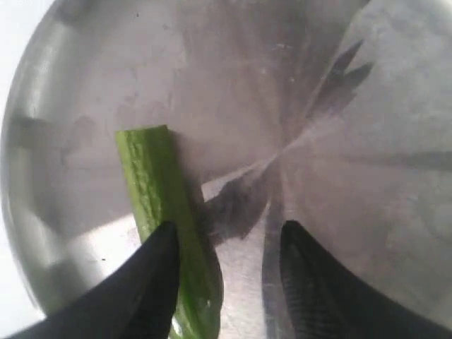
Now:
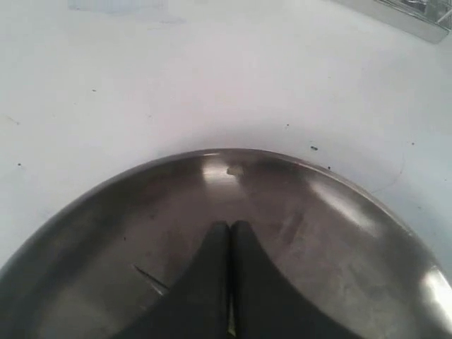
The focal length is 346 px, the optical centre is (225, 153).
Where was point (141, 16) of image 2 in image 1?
out of view
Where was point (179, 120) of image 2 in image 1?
out of view
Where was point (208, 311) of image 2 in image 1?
on the gripper
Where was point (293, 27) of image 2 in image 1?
out of view
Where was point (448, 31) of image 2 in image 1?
out of view
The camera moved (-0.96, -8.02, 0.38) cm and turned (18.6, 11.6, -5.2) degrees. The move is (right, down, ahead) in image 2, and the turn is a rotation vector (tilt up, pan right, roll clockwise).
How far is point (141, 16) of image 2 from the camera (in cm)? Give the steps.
In image 1: out of view, so can't triangulate
Estimated depth ~ 24.3 cm
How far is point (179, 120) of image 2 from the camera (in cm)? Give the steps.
In image 1: out of view, so can't triangulate
Estimated depth ~ 21.8 cm
